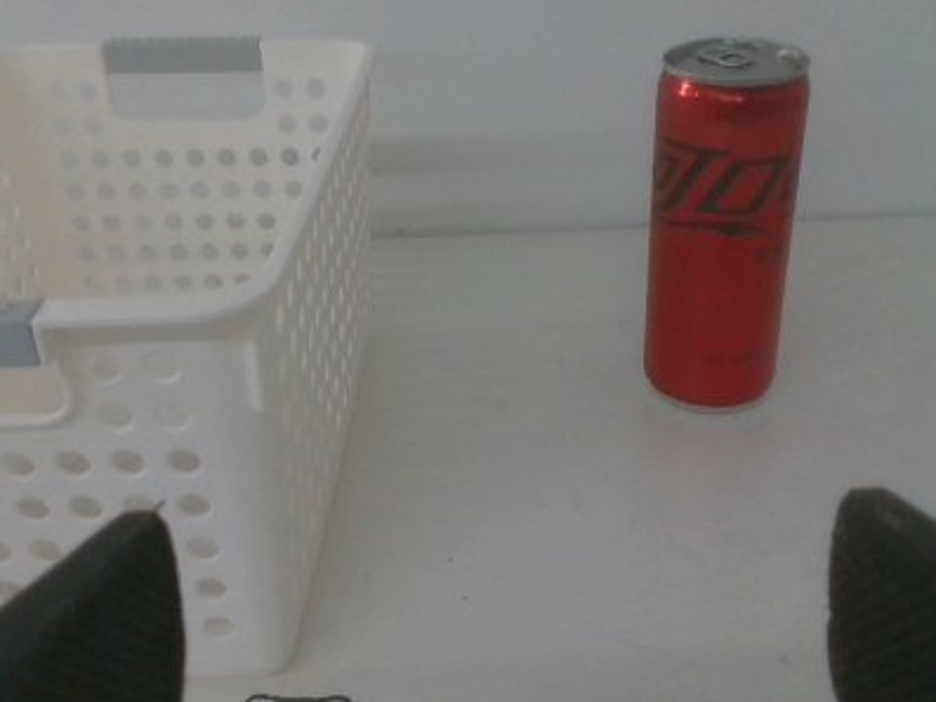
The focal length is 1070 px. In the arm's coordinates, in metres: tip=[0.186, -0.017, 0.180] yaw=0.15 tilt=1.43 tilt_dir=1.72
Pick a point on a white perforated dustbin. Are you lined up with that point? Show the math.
White perforated dustbin: at (284, 352)
Spot straight below the gripper: below the picture
Offset right in the picture: about -0.057 m
Offset up in the picture: about 0.173 m
Picture right, in the arm's axes = (cos(yaw), sin(yaw)) = (cos(0.15), sin(0.15)) = (0.989, 0.149)
Picture up, in the arm's axes = (-sin(yaw), cos(yaw)) = (-0.149, 0.989)
Move = offset right * picture right + offset up * picture up = -0.057 * (0.989, 0.149) + 0.173 * (-0.149, 0.989) = (-0.082, 0.163) m
Target = tip + move = (0.186, -0.017) + (-0.082, 0.163) = (0.104, 0.146) m
Distance to move = sqrt((-0.082)^2 + 0.163^2) = 0.182 m
Lined up (within 0.02 m)? 0.182 >= 0.02, so no
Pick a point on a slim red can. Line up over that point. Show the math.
Slim red can: at (727, 222)
Spot straight below the gripper: below the picture
Offset right in the picture: about 0.096 m
Offset up in the picture: about 0.283 m
Picture right, in the arm's axes = (cos(yaw), sin(yaw)) = (cos(0.15), sin(0.15)) = (0.989, 0.149)
Picture up, in the arm's axes = (-sin(yaw), cos(yaw)) = (-0.149, 0.989)
Move = offset right * picture right + offset up * picture up = 0.096 * (0.989, 0.149) + 0.283 * (-0.149, 0.989) = (0.053, 0.294) m
Target = tip + move = (0.186, -0.017) + (0.053, 0.294) = (0.239, 0.277) m
Distance to move = sqrt(0.053^2 + 0.294^2) = 0.299 m
Lined up to begin with (within 0.02 m)? 0.299 >= 0.02, so no
